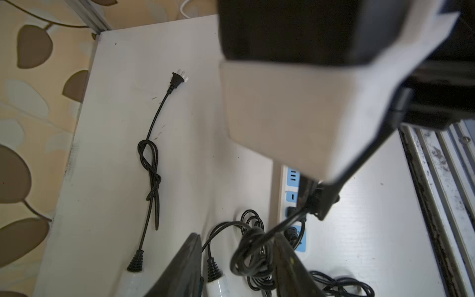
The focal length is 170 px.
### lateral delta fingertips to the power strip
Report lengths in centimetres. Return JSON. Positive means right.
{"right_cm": 9.0}

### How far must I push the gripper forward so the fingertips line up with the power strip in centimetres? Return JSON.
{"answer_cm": 15.1}

